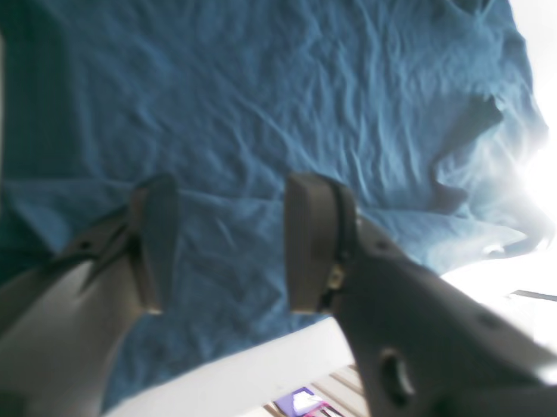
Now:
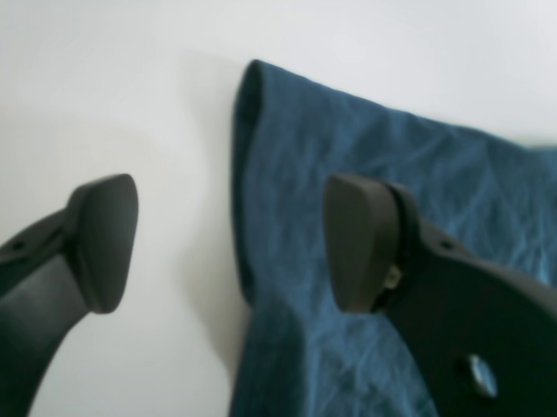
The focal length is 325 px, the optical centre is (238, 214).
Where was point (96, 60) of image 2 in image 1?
out of view
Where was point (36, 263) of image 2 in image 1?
on the gripper
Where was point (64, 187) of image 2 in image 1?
out of view
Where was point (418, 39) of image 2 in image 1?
out of view
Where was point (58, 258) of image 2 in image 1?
on the gripper
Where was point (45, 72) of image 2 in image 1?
out of view
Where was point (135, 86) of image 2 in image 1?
out of view
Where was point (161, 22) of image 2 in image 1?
out of view
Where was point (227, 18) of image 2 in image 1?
out of view
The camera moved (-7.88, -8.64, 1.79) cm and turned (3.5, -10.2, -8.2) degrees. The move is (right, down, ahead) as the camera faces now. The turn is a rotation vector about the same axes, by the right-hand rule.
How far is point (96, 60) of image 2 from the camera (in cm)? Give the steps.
Same point in image 1: out of view, so can't triangulate
Estimated depth ~ 12.9 cm
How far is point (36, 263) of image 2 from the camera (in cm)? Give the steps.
Same point in image 1: it moves with the camera, so can't triangulate
Estimated depth ~ 6.8 cm
